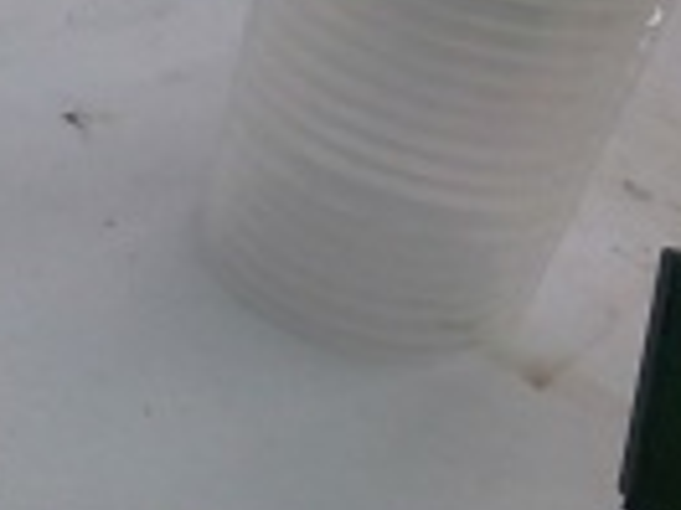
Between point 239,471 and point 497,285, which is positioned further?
point 497,285

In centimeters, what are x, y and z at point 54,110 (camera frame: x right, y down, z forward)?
(-6.7, -3.4, 25.7)

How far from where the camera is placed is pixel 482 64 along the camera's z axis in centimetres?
18.7

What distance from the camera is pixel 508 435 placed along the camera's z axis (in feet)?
0.676

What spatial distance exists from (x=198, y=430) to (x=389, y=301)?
46 mm

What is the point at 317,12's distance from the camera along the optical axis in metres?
0.191

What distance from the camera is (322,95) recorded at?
19.5cm

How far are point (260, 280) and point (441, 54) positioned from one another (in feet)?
0.181

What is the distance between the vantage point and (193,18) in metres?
0.326

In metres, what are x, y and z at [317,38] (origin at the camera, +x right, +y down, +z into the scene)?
(-0.005, -0.036, 0.193)

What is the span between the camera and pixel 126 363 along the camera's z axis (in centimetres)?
19.0

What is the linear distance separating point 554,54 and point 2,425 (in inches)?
4.09

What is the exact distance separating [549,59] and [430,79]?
18 millimetres

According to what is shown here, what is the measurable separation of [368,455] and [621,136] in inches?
6.99

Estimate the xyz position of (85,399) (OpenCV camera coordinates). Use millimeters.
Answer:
(-42, 24, 180)

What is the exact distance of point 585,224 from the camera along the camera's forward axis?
28.5 cm

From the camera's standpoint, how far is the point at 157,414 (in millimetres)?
182

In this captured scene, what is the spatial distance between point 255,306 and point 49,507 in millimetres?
69

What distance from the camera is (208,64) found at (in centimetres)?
30.4
